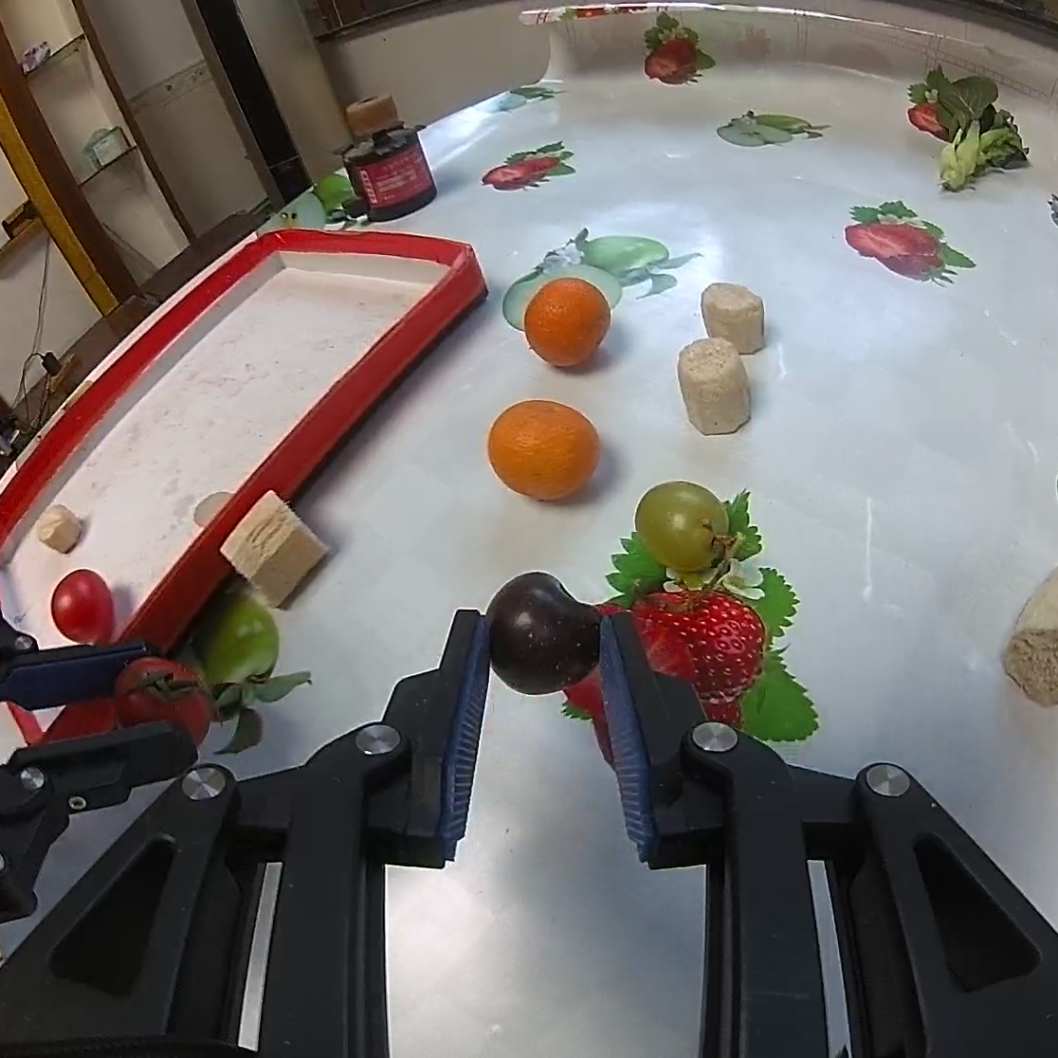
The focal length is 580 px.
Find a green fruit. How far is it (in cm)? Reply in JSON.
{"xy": [679, 520], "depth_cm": 16.2}
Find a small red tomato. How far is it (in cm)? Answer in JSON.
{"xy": [153, 687], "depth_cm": 12.3}
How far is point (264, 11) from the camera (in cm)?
123.8
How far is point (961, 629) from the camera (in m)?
0.14
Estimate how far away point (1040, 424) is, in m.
0.17
